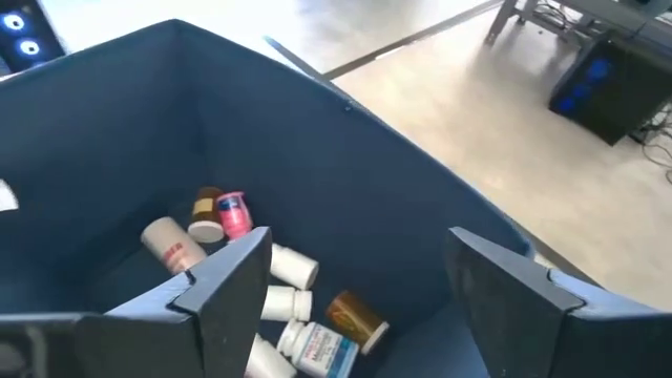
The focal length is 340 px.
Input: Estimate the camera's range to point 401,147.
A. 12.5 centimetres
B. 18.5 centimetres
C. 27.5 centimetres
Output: C.
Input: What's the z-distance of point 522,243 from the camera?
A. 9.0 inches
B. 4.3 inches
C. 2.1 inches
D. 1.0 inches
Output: A.
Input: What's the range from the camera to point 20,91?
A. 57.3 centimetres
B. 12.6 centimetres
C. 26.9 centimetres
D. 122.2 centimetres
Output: C.
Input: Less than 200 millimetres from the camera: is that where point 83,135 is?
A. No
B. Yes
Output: A.
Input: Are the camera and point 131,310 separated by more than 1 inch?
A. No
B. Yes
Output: B.
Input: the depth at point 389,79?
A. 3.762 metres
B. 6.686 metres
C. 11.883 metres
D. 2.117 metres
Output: D.
